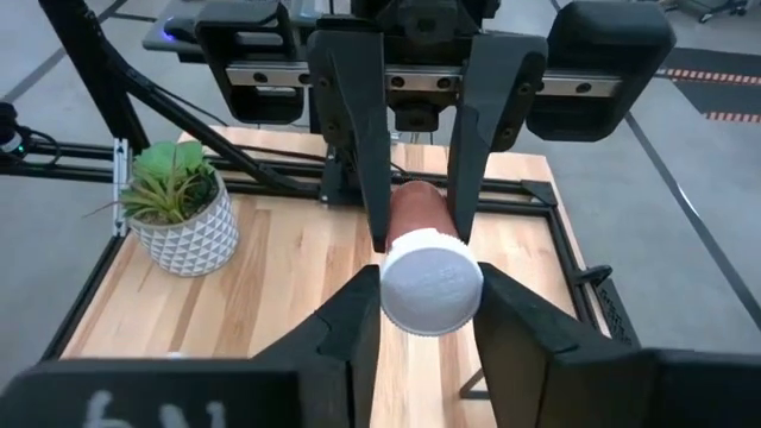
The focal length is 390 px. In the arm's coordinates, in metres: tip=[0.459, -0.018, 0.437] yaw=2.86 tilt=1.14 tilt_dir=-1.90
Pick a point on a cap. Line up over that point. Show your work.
Cap: pixel (431, 283)
Spot straight below the gripper: (423, 282)
Offset right in the picture ≈ 0.000 m
Offset up in the picture ≈ -0.009 m
Picture right, in the arm's axes = (cos(yaw), sin(yaw)) = (cos(2.86), sin(2.86)) = (-0.961, 0.278)
Picture up, in the arm's axes = (-sin(yaw), cos(yaw)) = (-0.278, -0.961)
Move = offset right · picture right + offset up · picture up = 0.000 · (-0.961, 0.278) + (-0.009) · (-0.278, -0.961) = (0.003, 0.009) m
Goal = tip + move = (0.459, -0.018) + (0.003, 0.009) = (0.462, -0.009) m
Distance to move = √(0.003² + 0.009²) = 0.009 m
Lined up to begin with (within 0.02 m)? 0.009 < 0.02, so yes
